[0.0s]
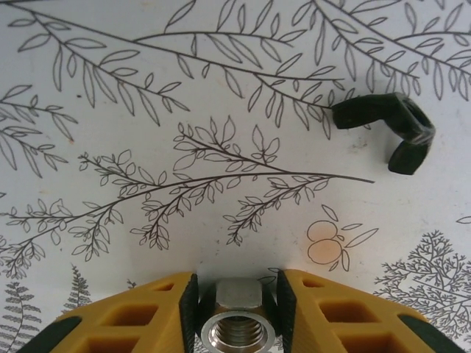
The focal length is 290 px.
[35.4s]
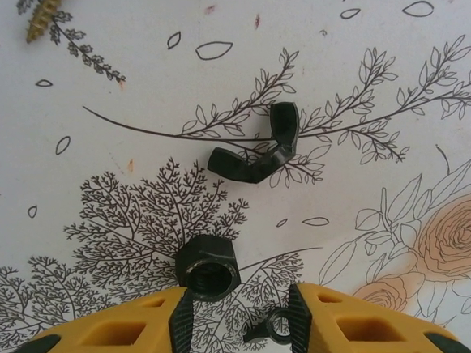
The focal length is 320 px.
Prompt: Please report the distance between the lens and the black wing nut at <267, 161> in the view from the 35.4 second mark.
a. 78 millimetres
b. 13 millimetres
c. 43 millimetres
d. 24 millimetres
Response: a

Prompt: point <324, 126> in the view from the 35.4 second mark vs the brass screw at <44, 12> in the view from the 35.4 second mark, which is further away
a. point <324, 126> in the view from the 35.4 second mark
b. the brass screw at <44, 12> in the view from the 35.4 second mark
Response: a

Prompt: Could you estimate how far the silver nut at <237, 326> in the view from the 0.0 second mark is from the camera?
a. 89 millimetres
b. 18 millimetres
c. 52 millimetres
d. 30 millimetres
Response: a

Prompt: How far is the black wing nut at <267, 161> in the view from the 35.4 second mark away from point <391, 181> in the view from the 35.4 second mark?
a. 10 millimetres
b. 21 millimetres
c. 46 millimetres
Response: c

